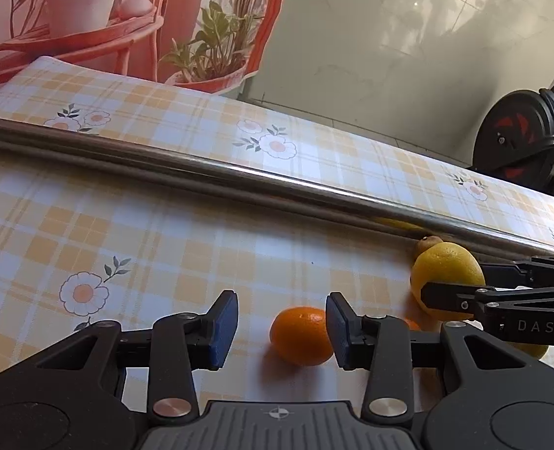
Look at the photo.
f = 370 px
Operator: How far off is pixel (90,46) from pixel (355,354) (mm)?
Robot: 630 mm
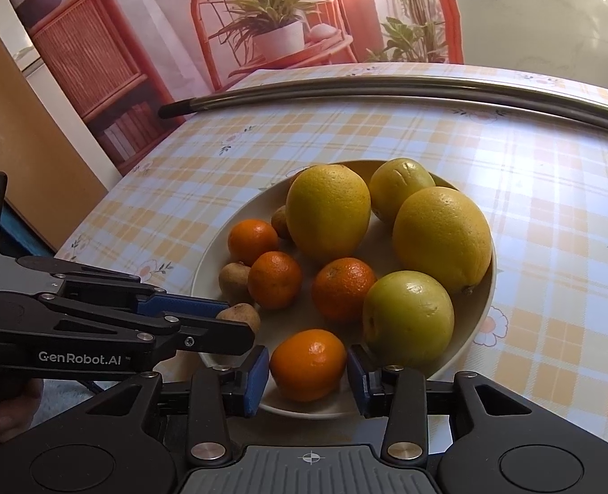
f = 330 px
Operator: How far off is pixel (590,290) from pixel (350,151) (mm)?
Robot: 249 mm
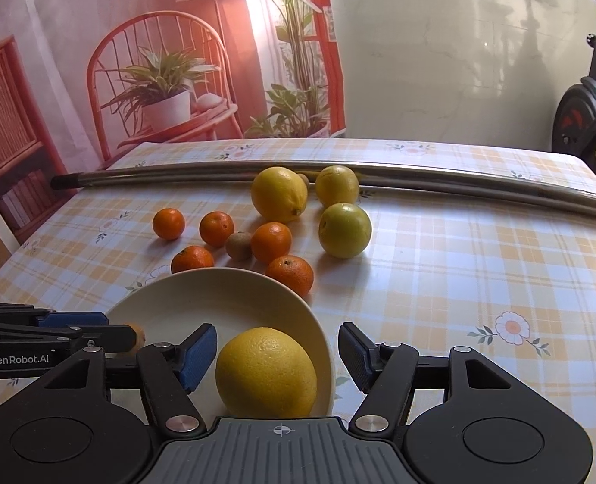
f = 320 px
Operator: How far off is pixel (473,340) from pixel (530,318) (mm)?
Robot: 59 mm
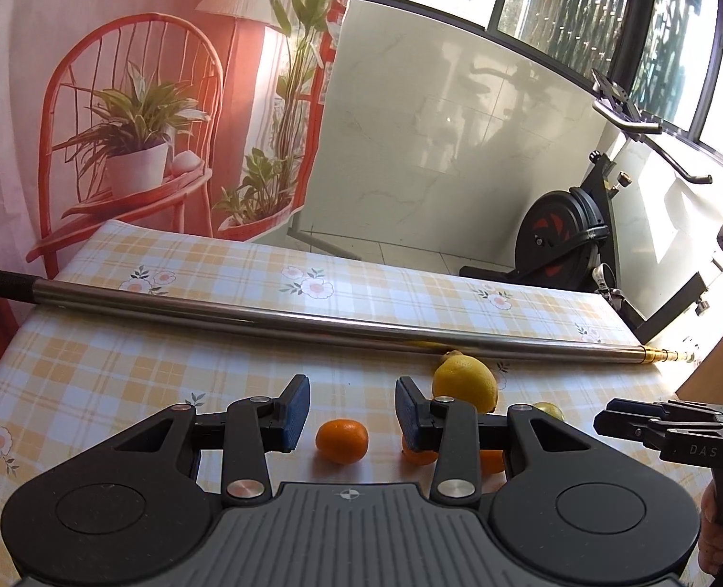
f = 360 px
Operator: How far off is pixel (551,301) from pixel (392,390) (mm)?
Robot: 373 mm
